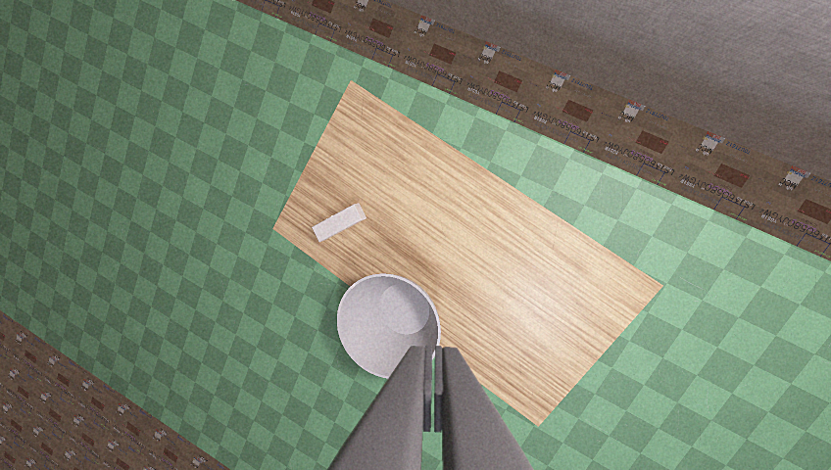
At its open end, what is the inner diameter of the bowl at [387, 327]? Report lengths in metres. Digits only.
0.126
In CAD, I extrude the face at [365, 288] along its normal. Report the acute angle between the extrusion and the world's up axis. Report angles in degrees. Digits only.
69
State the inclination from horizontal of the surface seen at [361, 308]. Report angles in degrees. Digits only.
67
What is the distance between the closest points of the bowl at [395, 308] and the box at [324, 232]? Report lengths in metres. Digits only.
0.080
